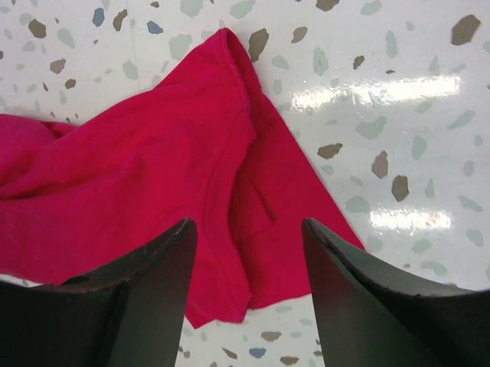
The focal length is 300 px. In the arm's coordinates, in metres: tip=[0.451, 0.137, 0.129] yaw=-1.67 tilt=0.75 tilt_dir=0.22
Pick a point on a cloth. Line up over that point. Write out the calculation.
Cloth: at (200, 148)
Spot straight below the gripper: (286, 188)
Gap right in the picture ≈ -0.066 m
Gap up in the picture ≈ 0.034 m
Picture right, in the arm's axes = (cos(yaw), sin(yaw)) = (cos(-1.67), sin(-1.67)) = (-0.099, -0.995)
Picture up, in the arm's axes = (-sin(yaw), cos(yaw)) = (0.995, -0.099)
Move = gap right * picture right + gap up * picture up = -0.066 * (-0.099, -0.995) + 0.034 * (0.995, -0.099) = (0.040, 0.062) m
Target = tip + move = (0.451, 0.137) + (0.040, 0.062) = (0.491, 0.199) m
Distance to move = sqrt(0.040^2 + 0.062^2) = 0.074 m
Lined up before moving (within 0.02 m)? 0.074 >= 0.02, so no
